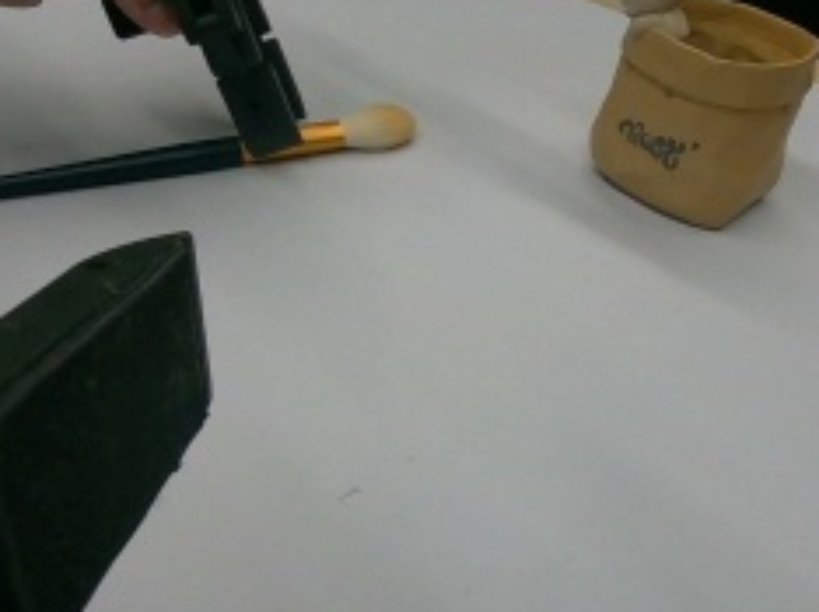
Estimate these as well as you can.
The distance of the brush at pixel column 187, row 155 from the pouch at pixel column 705, row 117 is about 21.6 cm.
The camera sees the pouch at pixel column 705, row 117 at a depth of 29.7 cm.
By my estimate, the brush at pixel column 187, row 155 is 32.4 cm from the camera.
